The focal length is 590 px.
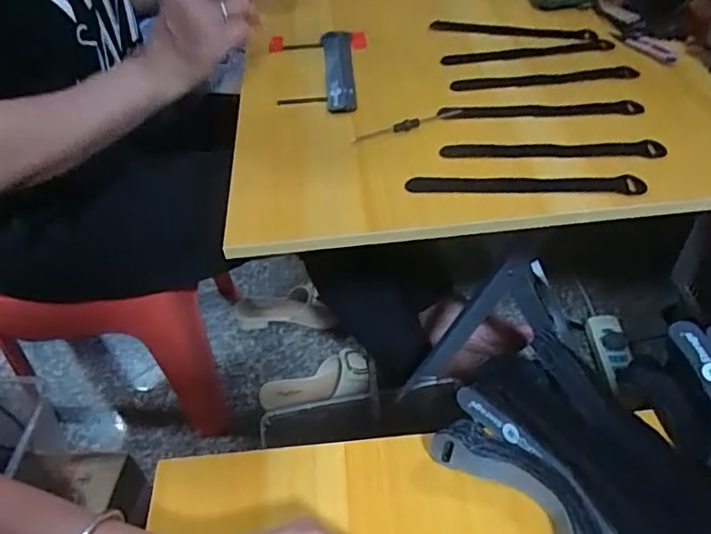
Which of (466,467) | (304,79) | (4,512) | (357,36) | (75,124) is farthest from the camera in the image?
(357,36)

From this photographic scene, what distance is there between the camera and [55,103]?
62.1 cm

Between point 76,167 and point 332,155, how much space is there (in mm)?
267

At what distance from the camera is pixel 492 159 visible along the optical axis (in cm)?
57.8

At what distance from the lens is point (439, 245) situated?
1061mm

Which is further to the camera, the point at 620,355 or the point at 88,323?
the point at 620,355

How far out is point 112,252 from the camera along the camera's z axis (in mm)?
754

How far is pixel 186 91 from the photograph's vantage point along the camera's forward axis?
62.6 centimetres

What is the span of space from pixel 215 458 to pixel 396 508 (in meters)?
0.125

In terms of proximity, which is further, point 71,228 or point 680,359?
point 71,228

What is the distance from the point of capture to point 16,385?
1165 millimetres

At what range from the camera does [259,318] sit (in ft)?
3.835

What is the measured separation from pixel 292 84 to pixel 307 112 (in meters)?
0.042

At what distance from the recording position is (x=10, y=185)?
60.9cm

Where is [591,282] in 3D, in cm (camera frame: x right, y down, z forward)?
(48.4, 3.6, 121.2)

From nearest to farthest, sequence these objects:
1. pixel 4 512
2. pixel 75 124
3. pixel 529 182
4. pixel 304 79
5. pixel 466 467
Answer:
pixel 4 512 < pixel 466 467 < pixel 529 182 < pixel 75 124 < pixel 304 79

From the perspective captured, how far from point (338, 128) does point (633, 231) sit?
2.346 ft

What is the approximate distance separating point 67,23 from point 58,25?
0.020 metres

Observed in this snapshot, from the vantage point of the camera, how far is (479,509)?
344 millimetres

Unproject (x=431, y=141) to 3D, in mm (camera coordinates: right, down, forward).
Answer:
(77, -124, 610)

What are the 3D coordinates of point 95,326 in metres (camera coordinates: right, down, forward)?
(-0.373, 0.087, 0.841)

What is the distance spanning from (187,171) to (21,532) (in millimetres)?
417

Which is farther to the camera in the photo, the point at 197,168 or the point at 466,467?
the point at 197,168
